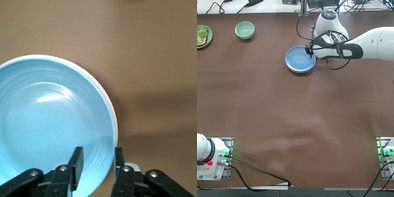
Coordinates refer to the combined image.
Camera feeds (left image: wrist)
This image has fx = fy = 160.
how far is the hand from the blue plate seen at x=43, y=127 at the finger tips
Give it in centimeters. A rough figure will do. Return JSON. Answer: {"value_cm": 11}
